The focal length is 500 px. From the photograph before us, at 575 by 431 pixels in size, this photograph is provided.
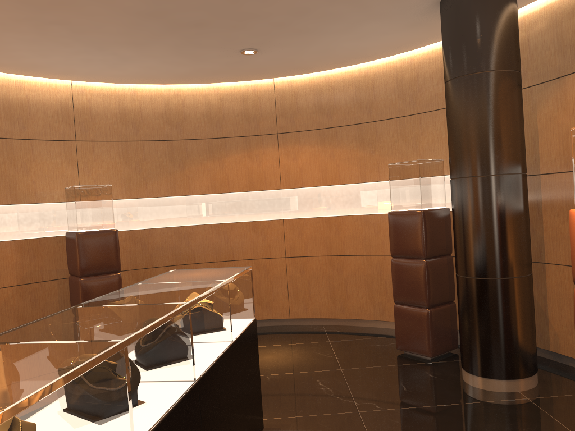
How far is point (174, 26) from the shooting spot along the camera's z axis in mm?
4469

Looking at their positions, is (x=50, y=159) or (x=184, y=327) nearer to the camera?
(x=184, y=327)

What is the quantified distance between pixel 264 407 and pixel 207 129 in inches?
153

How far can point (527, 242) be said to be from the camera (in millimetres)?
4091

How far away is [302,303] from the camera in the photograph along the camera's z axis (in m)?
6.67

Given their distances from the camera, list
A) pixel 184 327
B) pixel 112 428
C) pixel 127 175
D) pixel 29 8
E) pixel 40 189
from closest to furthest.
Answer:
1. pixel 112 428
2. pixel 184 327
3. pixel 29 8
4. pixel 40 189
5. pixel 127 175

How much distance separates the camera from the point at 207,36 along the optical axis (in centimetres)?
478

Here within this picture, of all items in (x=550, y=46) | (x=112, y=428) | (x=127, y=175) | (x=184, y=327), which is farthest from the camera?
(x=127, y=175)

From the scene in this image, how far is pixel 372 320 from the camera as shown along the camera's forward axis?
6.33m

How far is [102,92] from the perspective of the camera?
6294 mm

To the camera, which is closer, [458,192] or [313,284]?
[458,192]

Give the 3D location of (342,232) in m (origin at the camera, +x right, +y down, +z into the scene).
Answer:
(0.71, 0.21, 6.45)

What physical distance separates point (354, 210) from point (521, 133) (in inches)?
102

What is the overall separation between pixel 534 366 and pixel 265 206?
3758mm

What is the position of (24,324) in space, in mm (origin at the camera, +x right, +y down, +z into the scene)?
(-1085, 452, 2059)

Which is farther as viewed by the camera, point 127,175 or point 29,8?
point 127,175

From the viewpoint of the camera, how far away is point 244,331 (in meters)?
3.21

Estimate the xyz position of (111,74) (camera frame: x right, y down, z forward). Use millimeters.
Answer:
(-2078, -1661, 5879)

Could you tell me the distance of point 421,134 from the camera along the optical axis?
5790mm

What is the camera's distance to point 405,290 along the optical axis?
5096mm

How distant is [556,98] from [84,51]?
4.50 metres

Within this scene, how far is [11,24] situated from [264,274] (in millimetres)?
4039

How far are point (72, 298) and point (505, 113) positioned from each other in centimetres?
473
